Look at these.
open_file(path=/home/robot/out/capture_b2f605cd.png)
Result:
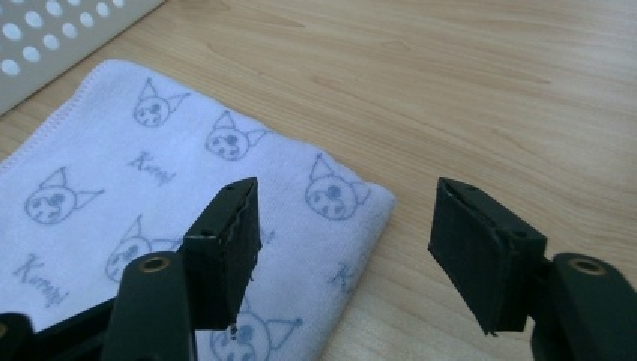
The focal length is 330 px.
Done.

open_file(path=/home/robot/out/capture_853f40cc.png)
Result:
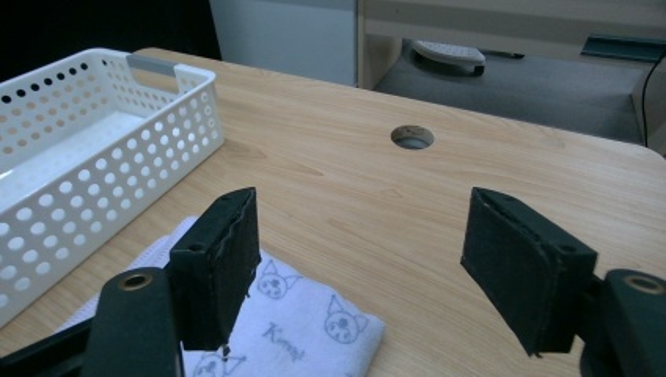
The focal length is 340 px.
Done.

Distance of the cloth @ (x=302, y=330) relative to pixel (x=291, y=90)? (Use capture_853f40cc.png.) ~36.6 cm
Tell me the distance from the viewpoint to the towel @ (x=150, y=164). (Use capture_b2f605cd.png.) ~14.7 cm
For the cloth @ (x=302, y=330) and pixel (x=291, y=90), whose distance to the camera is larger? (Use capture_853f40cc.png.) pixel (x=291, y=90)
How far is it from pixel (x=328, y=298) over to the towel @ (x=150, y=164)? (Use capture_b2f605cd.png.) ~9.8 cm
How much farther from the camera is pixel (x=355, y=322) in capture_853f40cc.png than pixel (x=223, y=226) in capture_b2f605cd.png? 13.6 cm
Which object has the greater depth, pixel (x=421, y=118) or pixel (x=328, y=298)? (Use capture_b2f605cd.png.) pixel (x=421, y=118)
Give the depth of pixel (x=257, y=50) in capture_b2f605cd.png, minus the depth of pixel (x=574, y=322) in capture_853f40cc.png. 17.0 cm
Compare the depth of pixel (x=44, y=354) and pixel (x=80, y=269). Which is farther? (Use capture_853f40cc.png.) pixel (x=80, y=269)
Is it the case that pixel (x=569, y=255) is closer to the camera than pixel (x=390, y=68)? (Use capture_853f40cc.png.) yes
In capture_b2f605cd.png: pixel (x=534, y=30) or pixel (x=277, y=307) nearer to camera pixel (x=277, y=307)
